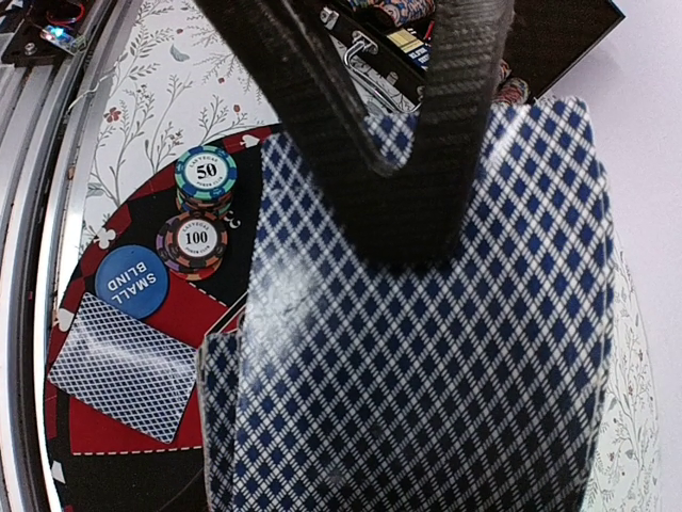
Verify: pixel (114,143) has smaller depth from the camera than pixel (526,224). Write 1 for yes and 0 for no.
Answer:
0
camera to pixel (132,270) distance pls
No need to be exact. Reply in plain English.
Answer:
Pixel (132,270) sits 0.20 meters from the camera.
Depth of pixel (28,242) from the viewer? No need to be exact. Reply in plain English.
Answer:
The distance from the camera to pixel (28,242) comes out to 0.19 meters.
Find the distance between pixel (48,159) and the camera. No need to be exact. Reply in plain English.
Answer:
The distance from the camera to pixel (48,159) comes out to 0.21 meters.
